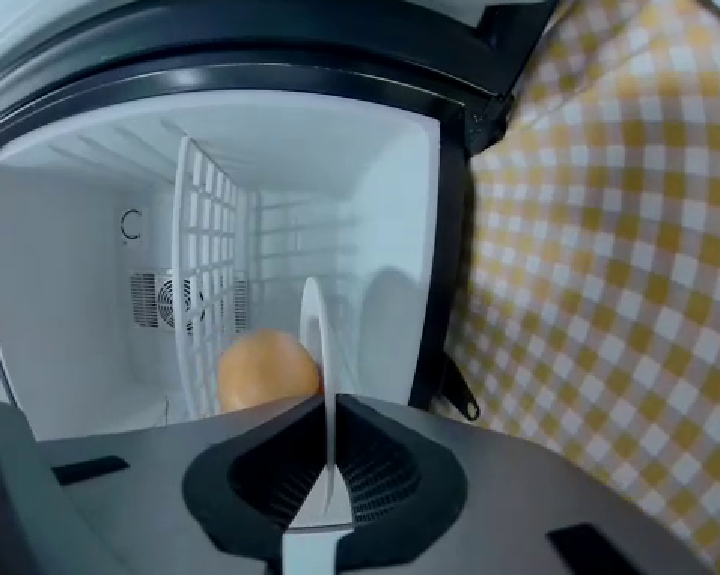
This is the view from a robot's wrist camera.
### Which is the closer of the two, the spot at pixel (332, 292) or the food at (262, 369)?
The food at (262, 369)

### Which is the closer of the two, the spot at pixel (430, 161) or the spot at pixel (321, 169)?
The spot at pixel (430, 161)

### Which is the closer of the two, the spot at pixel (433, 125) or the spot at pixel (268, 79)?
The spot at pixel (268, 79)

